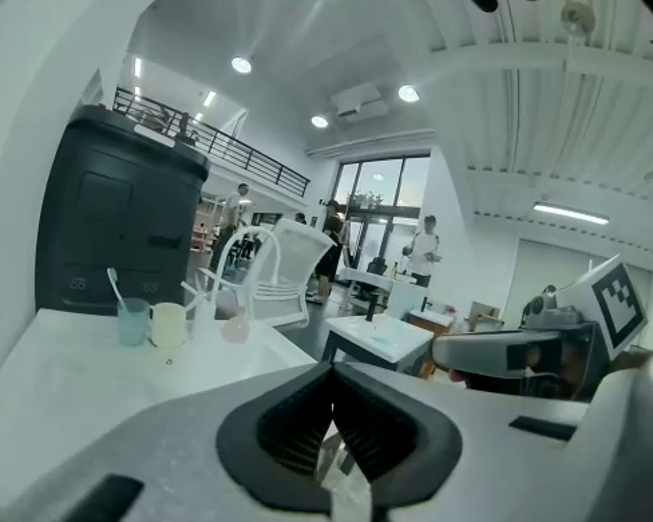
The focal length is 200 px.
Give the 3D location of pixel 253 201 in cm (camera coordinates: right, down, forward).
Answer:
(-227.5, -186.6, 599.6)

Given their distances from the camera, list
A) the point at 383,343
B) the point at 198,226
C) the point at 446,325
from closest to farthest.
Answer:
the point at 383,343 < the point at 446,325 < the point at 198,226

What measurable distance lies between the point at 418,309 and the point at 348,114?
4.937 m

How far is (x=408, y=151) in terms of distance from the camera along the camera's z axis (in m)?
4.927

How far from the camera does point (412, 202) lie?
16.469 ft

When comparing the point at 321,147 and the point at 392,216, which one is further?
the point at 321,147

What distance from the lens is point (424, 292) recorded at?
7.414 ft

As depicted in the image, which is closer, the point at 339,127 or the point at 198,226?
the point at 198,226

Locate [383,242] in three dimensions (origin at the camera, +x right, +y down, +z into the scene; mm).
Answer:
(1570, -504, 5454)

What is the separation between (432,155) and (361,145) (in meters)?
2.051

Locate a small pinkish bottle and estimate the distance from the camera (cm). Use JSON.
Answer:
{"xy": [233, 321], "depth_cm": 56.9}

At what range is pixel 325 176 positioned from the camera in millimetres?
6414

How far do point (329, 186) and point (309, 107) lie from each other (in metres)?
2.441

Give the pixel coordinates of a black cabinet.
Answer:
(117, 225)

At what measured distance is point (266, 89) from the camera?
13.989 ft

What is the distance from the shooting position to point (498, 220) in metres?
3.561

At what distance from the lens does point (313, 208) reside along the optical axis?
6518mm

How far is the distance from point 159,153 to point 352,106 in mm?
5319

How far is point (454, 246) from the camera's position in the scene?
13.429 ft
